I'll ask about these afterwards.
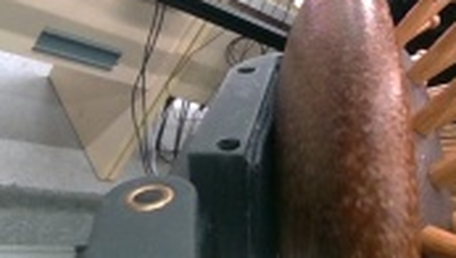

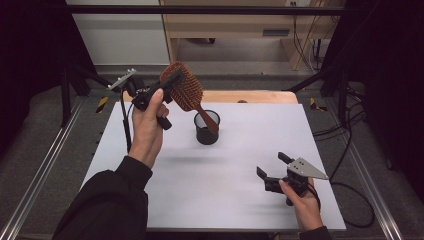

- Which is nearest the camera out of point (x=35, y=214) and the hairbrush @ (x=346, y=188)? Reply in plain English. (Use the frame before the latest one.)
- Closer: the hairbrush @ (x=346, y=188)
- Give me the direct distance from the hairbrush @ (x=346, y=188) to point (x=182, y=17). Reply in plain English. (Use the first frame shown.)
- Best guess: 1.53 m.
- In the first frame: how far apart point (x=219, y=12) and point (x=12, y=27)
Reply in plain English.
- It's about 0.51 m.
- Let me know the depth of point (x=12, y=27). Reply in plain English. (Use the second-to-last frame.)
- Its depth is about 1.41 m.
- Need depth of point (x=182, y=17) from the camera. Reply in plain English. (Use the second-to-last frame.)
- Somewhere near 1.56 m.
